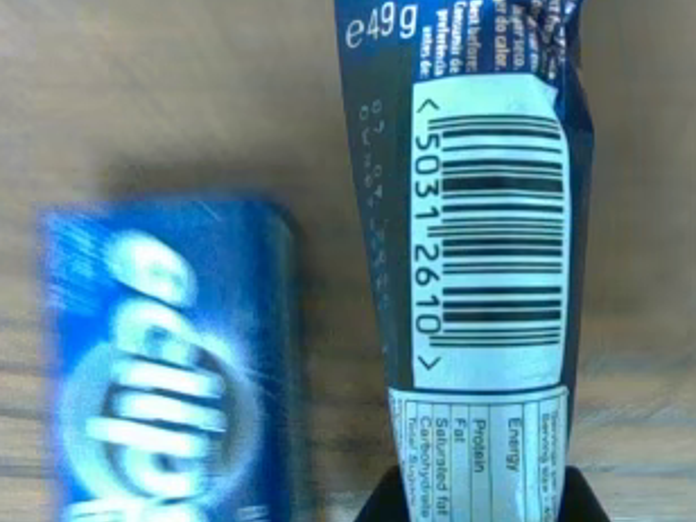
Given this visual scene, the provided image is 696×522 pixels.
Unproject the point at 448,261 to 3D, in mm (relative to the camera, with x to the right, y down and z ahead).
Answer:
(10, 0, 68)

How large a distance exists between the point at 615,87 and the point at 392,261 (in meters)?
0.09

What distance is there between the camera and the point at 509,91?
2.59 inches

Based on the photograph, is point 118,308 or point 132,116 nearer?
point 118,308

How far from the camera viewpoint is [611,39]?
13.6 centimetres

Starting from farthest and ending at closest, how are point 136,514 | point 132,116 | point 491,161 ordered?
1. point 132,116
2. point 136,514
3. point 491,161

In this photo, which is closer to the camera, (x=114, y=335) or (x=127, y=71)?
(x=114, y=335)

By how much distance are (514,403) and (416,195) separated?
0.02m

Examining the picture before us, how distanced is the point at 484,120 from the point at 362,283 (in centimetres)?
7.9

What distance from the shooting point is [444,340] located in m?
0.07

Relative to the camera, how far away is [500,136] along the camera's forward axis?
0.07 meters

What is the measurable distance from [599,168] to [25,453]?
12.4cm

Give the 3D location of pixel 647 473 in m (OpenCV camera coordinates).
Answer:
(0.056, 0.040, 0.131)

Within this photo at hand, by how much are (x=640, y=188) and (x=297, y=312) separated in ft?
0.23

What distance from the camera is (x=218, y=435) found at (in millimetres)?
123

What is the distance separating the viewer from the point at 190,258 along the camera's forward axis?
12.6cm

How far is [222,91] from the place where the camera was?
0.15 meters

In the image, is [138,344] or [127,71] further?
[127,71]

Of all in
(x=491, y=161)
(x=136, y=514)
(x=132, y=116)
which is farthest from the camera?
(x=132, y=116)

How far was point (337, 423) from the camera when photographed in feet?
0.47

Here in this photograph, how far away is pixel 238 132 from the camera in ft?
0.49

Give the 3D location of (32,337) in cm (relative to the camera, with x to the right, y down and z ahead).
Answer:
(-6.0, 1.5, 15.6)

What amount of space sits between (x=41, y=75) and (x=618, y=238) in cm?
11.9
